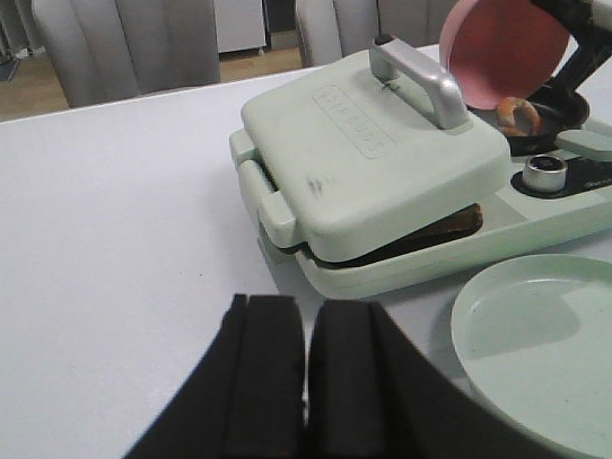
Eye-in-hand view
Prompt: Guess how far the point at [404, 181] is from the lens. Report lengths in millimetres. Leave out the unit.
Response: 393

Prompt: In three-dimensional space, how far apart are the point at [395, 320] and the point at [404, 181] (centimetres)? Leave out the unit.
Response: 11.1

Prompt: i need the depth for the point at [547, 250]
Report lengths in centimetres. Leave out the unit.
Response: 48.2

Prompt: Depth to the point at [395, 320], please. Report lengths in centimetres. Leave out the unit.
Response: 42.9

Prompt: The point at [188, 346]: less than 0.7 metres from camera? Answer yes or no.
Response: Yes.

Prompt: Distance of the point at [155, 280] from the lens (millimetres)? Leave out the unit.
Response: 501

